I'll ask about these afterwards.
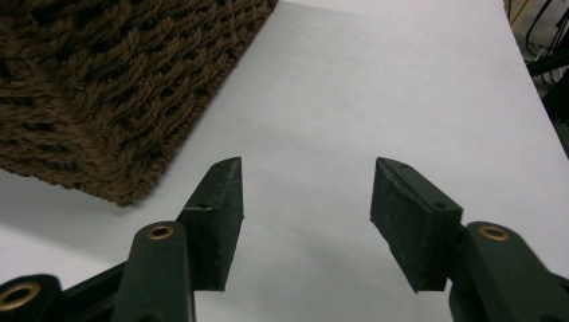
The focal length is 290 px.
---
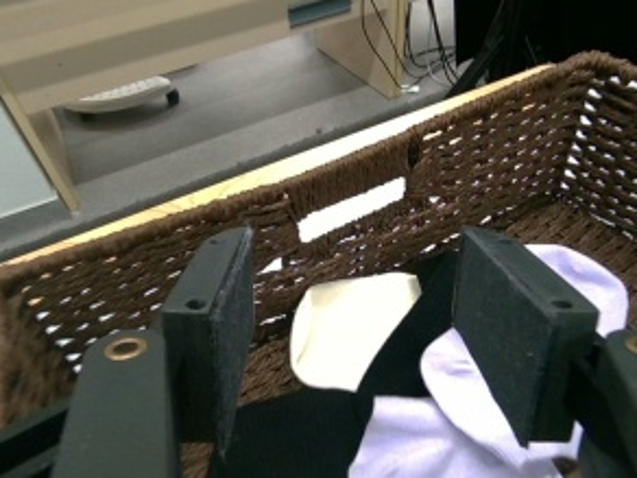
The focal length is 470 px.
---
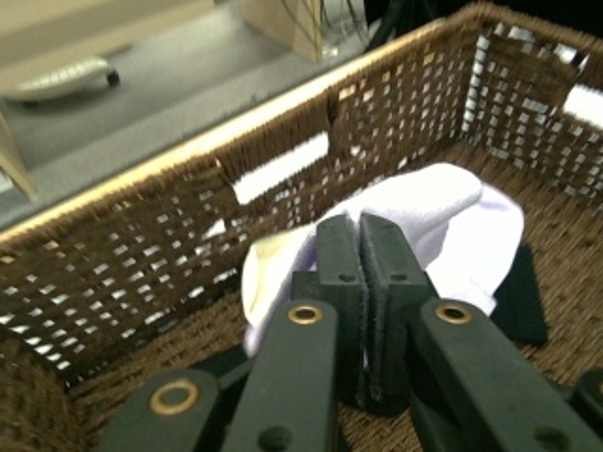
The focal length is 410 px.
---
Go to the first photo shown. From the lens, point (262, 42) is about 23.7 centimeters away.
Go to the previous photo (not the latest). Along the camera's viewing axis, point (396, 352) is 26.7 centimeters out.
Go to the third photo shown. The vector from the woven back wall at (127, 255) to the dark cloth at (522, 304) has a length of 24.4 centimeters.
